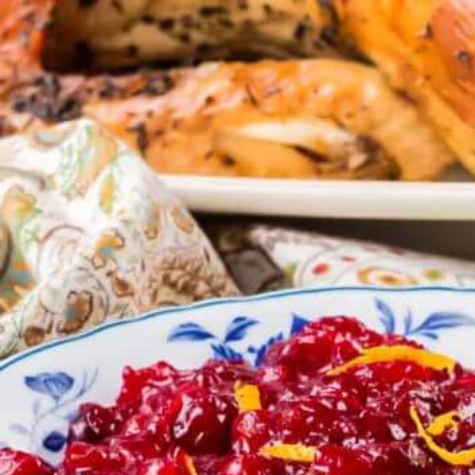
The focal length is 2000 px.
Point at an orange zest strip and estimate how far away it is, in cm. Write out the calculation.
Pixel: (397, 357)
Endpoints: (327, 372), (454, 359)
Size in pixels = sqrt((454 - 327)^2 + (372 - 359)^2) = 128 px
Real size ≈ 3.1 cm
Distance from the camera = focal length * real size / size in pixels = 2000 * 3.1 / 128 = 48.4 cm
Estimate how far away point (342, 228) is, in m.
0.71
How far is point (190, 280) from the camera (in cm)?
62.2
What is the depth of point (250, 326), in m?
0.55
